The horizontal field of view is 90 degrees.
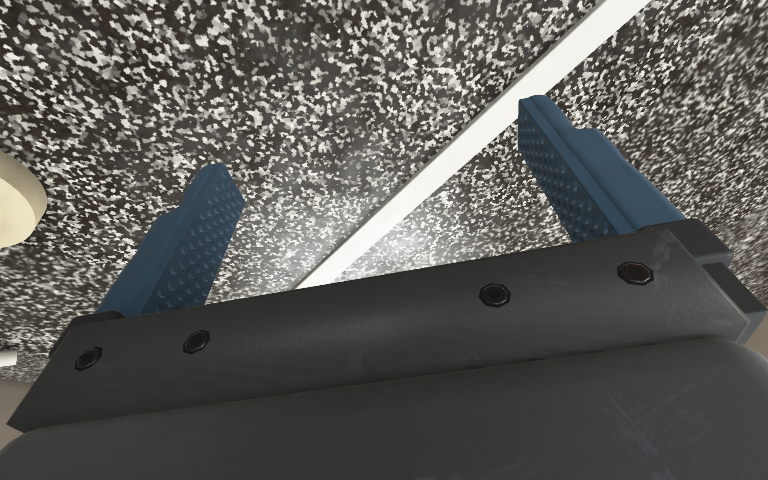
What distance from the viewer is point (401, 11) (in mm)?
346

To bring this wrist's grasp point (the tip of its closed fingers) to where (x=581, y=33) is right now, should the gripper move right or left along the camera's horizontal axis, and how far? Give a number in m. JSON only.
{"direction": "right", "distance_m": 0.202}

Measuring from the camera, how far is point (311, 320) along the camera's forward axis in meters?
0.064

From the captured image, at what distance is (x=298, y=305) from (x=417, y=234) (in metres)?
0.496

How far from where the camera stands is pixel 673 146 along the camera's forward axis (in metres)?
0.534

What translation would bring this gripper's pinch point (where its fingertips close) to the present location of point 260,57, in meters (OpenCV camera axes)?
(-0.106, -0.132, 0.201)

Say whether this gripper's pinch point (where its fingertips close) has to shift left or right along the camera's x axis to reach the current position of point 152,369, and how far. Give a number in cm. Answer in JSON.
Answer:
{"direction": "left", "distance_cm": 3.3}

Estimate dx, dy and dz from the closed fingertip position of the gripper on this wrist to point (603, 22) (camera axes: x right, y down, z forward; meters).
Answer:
(0.222, -0.181, 0.232)

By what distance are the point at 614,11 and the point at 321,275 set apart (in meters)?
0.460

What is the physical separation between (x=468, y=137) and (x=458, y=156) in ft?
0.086

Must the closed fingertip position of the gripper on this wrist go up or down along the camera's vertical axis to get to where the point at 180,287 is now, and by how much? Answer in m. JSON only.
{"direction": "down", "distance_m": 0.046}

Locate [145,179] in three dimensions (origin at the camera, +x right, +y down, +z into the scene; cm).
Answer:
(-25.4, -6.4, 41.3)

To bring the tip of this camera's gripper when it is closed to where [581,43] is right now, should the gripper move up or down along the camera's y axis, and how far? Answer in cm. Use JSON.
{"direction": "up", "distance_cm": 16.6}

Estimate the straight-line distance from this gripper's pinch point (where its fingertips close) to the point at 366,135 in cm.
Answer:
29.1

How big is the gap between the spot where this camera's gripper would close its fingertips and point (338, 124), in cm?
28.1

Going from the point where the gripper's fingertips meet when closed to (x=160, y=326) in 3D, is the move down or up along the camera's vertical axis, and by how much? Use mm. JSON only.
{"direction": "down", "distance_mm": 49}

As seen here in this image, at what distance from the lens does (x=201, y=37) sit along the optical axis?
329mm

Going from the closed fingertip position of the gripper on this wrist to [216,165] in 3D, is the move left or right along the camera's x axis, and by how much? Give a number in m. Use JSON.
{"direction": "left", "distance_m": 0.059}

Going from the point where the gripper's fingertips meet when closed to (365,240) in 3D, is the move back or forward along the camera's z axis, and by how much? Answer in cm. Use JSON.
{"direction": "forward", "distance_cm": 38.5}

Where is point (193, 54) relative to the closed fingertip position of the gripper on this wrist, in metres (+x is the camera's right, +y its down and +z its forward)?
(-0.161, -0.129, 0.188)
